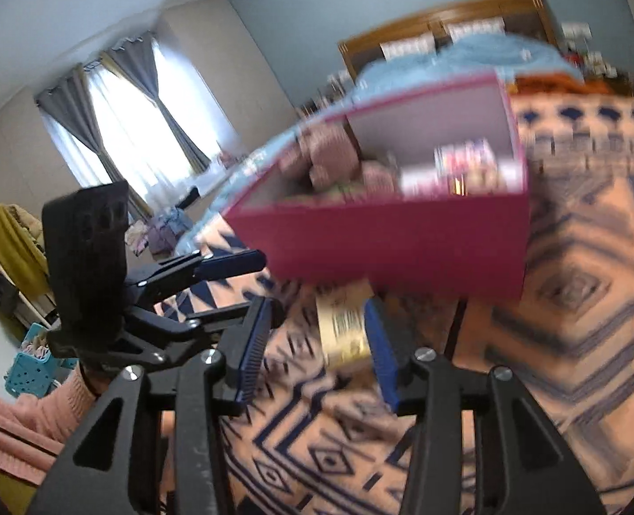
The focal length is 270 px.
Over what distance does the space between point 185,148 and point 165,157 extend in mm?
216

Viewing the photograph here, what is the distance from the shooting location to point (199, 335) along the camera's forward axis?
5.39 inches

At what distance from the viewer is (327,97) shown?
87.49 inches

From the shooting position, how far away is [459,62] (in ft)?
3.432

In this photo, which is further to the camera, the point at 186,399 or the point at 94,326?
the point at 94,326

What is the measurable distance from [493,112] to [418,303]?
0.251 meters

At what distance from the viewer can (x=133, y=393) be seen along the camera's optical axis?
5.2 cm

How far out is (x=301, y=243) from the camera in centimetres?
24.3

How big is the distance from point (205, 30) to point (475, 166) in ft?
9.504

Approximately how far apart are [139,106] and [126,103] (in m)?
0.145

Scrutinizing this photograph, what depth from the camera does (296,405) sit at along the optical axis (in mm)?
202

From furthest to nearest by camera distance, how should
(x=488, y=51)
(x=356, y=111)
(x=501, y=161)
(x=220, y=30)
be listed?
(x=220, y=30), (x=488, y=51), (x=356, y=111), (x=501, y=161)

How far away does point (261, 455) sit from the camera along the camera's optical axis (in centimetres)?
17.6

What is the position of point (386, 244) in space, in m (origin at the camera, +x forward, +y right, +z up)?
(0.187, 0.049, 0.009)

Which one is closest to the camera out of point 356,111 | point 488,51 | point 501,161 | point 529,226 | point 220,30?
point 529,226

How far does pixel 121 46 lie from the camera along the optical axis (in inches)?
58.23

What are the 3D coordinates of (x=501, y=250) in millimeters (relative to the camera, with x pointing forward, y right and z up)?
(136, 110, 2)

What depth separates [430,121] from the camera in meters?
0.306

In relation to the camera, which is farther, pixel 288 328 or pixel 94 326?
pixel 288 328

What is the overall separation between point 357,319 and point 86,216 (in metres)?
0.194

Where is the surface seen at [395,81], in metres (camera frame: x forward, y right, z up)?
(1.230, 0.441, 0.965)

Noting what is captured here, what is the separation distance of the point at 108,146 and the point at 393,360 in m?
2.692

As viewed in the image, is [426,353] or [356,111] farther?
[356,111]
